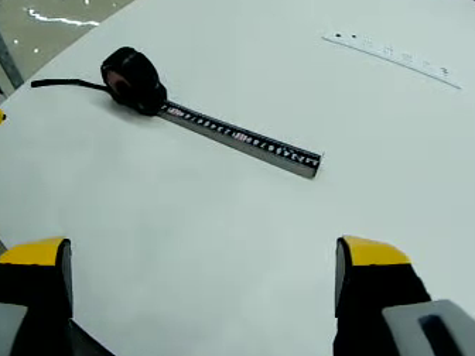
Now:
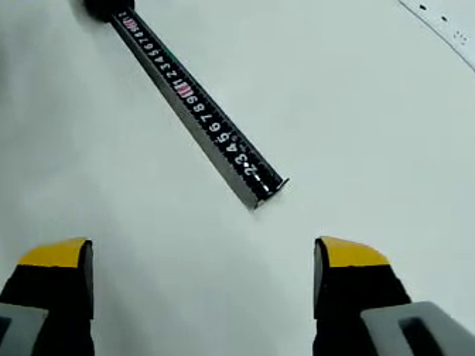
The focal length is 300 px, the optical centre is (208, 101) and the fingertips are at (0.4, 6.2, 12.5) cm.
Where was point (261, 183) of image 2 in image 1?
[312, 161]
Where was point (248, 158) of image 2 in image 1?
[297, 155]
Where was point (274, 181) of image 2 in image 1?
[317, 158]
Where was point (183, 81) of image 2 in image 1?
[236, 132]
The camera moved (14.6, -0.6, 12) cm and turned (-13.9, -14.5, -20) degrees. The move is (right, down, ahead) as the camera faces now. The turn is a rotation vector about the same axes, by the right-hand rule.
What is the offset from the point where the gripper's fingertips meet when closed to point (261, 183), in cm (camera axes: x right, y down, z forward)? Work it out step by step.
Same point in image 1: (312, 161)
Lens distortion: small
Without the rotation = (312, 161) rotated by (13.9, 14.5, 20) degrees = (383, 140)
Parallax in x = 383 - 261 = 122 px
Pixels from centre = 383 - 208 = 175 px
Depth = (focal length * move right - pixels from centre * move ahead) / parallax = (300 * 14.6 - 175 * 12) / 122 = (4380 - 2100) / 122 = 2280 / 122 = 18.7 cm
Right of the camera: about 3.4 cm
Down from the camera: about 5.3 cm
Offset = (right, down, depth) - fingertips = (3.4, 5.3, 18.7) - (0.4, 6.2, 12.5) = (3.0, -0.9, 6.2) cm
If I closed now, would that point be between the fingertips? no
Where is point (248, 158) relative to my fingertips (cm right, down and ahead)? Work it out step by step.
Same point in image 1: (297, 155)
Lens distortion: small
Without the rotation = (297, 155) rotated by (13.9, 14.5, 20) degrees = (369, 128)
Parallax in x = 369 - 248 = 121 px
Pixels from centre = 369 - 208 = 161 px
Depth = (focal length * move right - pixels from centre * move ahead) / parallax = (300 * 14.6 - 161 * 12) / 121 = (4380 - 1932) / 121 = 2448 / 121 = 20.2 cm
Right of the camera: about 2.7 cm
Down from the camera: about 4.0 cm
Offset = (right, down, depth) - fingertips = (2.7, 4.0, 20.2) - (0.4, 6.2, 12.5) = (2.3, -2.2, 7.7) cm
If I closed now, would that point be between the fingertips? no
